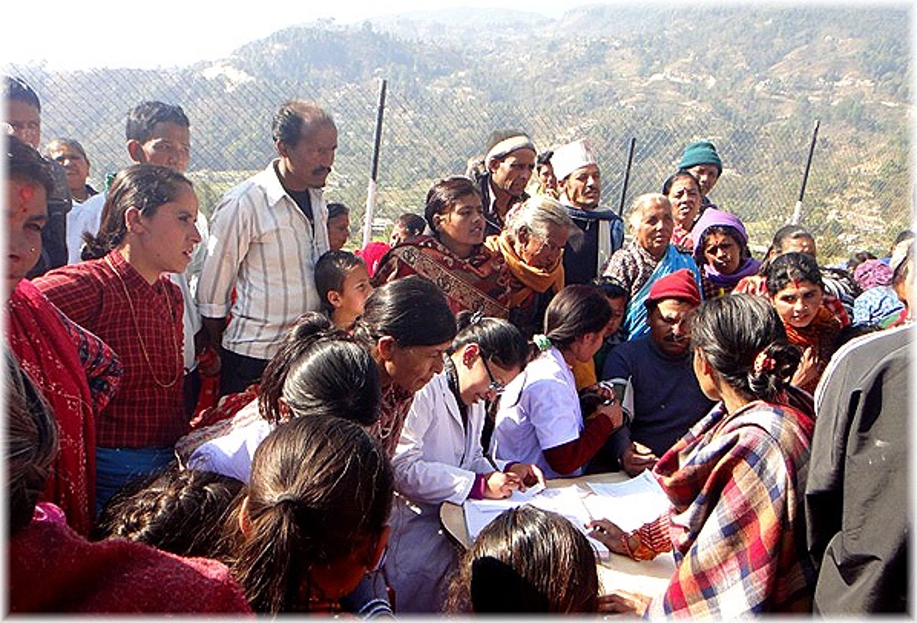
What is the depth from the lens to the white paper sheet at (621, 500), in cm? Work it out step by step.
Edge pixels: (588, 512), (666, 495)
Actual size across the line of sight ≈ 25.9 cm
Size in the image = √((666 - 588)² + (512 - 495)²) = 80 px
Focal length ≈ 700 px
Depth = focal length · actual size / size in the image = 700 · 25.9 / 80 = 226.6 cm
